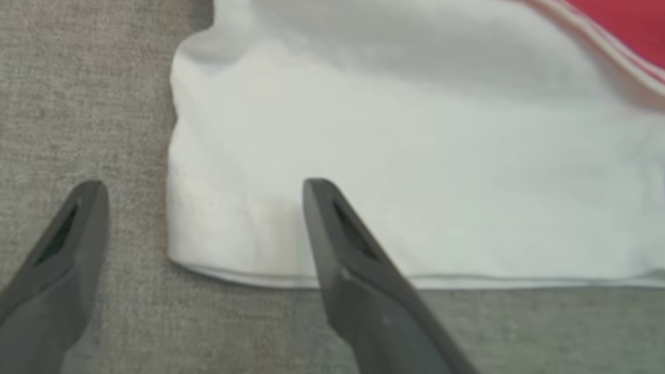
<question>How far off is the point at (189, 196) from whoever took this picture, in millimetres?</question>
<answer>Approximately 105 millimetres.</answer>
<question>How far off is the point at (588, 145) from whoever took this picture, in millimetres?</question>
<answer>Approximately 150 millimetres.</answer>
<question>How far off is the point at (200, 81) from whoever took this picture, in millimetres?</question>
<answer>Approximately 118 millimetres.</answer>
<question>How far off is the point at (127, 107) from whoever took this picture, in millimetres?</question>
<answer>Approximately 111 millimetres.</answer>
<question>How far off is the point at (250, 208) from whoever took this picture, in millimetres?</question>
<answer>Approximately 111 millimetres.</answer>
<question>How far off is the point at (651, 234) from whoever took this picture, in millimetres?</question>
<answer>Approximately 147 millimetres.</answer>
